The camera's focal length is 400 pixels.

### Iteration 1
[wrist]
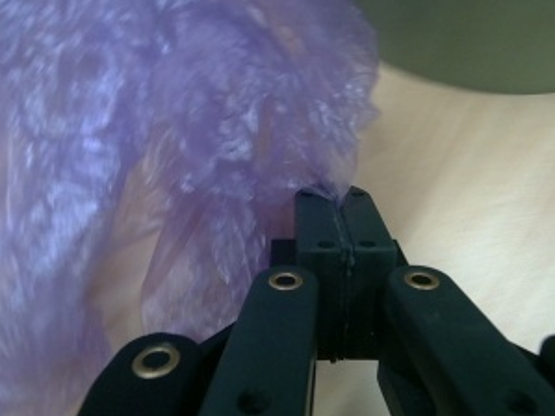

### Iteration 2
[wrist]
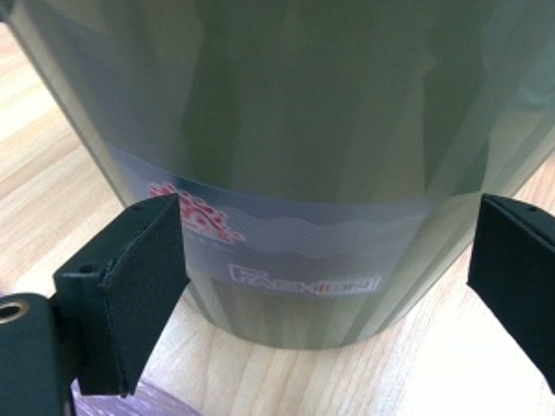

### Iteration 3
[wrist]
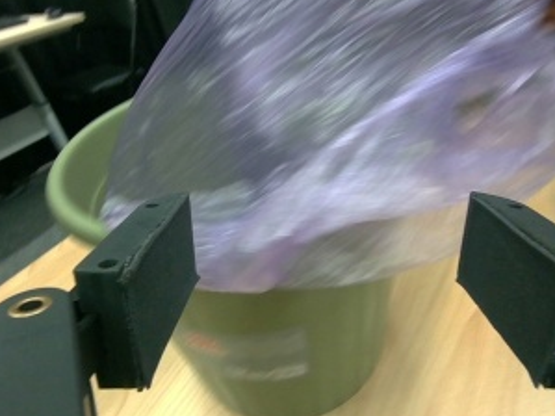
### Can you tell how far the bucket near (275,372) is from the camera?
That's 23.8 centimeters.

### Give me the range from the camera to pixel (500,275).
Looks like 8.6 centimeters.

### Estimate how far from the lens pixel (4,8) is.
Maybe 185.1 centimeters.

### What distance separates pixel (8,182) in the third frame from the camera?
Maybe 206.2 centimeters.

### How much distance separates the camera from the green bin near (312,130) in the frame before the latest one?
Its depth is about 7.0 centimeters.

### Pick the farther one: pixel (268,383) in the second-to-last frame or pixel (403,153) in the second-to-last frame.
Pixel (268,383) in the second-to-last frame is the farther one.

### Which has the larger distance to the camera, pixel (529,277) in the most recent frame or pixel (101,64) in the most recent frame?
It would be pixel (101,64) in the most recent frame.

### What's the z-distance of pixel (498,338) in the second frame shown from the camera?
The depth is 19.0 centimeters.

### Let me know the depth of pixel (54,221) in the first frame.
Somewhere near 10.2 centimeters.

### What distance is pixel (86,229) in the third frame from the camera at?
About 17.9 centimeters.

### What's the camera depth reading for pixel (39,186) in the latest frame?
Pixel (39,186) in the latest frame sits about 208.4 centimeters away.

